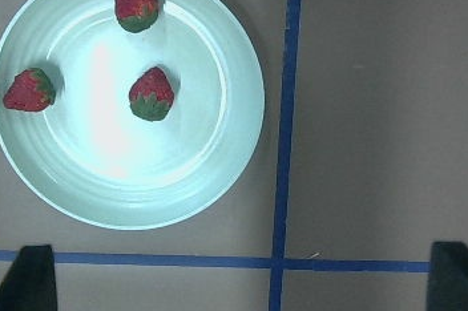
From the lens, the plate near (104,157) is about 47.5 centimeters away.
Measured across, the strawberry near (149,93) comes to 3.3 centimeters.
The actual distance between the plate near (104,157) and the strawberry near (149,93) is close to 7.5 centimeters.
